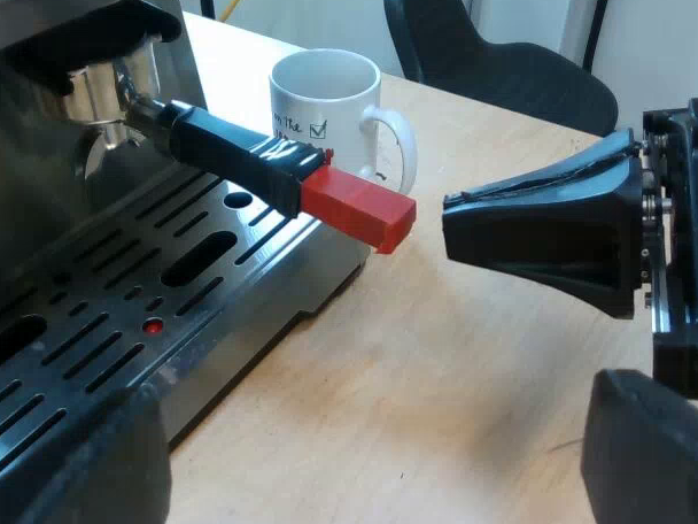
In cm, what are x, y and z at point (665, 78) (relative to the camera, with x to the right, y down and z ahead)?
(63.2, -36.6, 140.5)

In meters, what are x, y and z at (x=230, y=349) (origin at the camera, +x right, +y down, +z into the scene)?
(-0.064, 0.048, 0.377)

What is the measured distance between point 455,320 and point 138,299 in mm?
199

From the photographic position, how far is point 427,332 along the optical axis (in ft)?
1.47

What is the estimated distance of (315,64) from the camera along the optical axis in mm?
540

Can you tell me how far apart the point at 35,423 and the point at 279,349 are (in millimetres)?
151

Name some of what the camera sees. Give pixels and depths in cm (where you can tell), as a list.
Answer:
- handle (237, 155): 30.2 cm
- mug (323, 98)

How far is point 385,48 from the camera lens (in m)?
1.58

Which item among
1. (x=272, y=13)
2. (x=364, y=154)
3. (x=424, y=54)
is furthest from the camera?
(x=272, y=13)

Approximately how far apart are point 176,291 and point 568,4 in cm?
121.5

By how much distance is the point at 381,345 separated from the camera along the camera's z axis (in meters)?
0.44

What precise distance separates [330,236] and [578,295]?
20.2cm

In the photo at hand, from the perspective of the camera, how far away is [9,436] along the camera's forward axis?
0.32m

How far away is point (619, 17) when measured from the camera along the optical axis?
138.3cm

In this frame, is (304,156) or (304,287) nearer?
(304,156)

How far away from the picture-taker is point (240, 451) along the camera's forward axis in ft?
1.24

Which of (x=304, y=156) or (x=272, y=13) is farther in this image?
(x=272, y=13)

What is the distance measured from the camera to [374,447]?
0.38 meters
